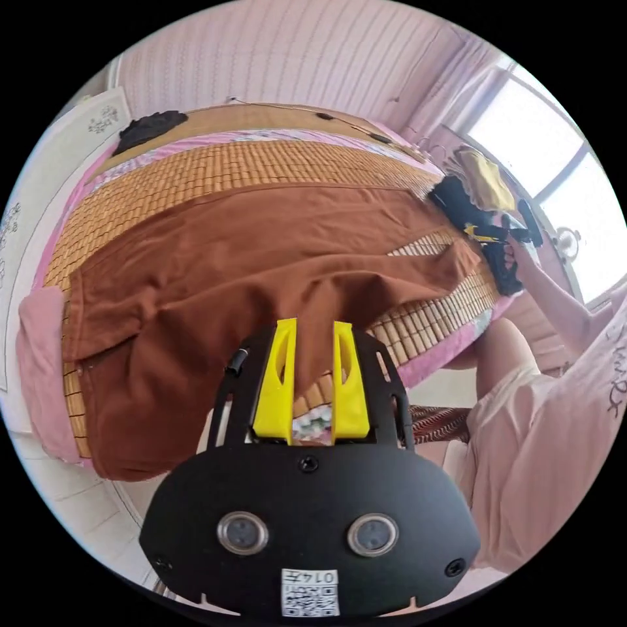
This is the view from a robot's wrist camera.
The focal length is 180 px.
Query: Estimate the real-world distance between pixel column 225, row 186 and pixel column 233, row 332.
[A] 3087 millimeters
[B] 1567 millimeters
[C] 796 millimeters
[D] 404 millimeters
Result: D
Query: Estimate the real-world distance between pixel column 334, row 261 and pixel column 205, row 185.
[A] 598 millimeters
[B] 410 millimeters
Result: B
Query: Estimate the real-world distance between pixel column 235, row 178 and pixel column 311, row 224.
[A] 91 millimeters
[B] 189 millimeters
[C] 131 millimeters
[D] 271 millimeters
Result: D
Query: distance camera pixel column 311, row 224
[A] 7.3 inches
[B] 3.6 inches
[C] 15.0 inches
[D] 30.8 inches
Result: C
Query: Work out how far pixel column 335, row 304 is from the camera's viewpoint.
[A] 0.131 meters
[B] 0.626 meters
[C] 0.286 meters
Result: C
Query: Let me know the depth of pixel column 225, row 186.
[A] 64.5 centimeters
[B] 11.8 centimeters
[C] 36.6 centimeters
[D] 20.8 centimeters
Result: C
